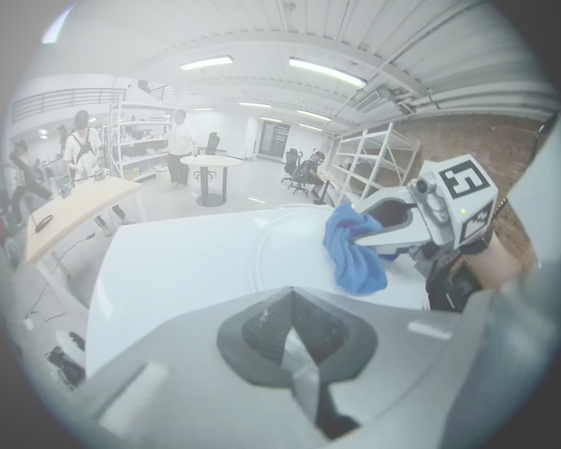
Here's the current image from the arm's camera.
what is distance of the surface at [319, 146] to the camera 5.22 metres
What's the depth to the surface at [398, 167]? 1.55 metres
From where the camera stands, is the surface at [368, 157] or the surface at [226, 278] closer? the surface at [226, 278]
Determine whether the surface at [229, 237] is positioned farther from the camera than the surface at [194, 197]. no
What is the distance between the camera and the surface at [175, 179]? 2.35 metres
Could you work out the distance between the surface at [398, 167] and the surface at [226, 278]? 2.46 metres
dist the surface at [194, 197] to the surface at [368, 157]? 3.31 metres
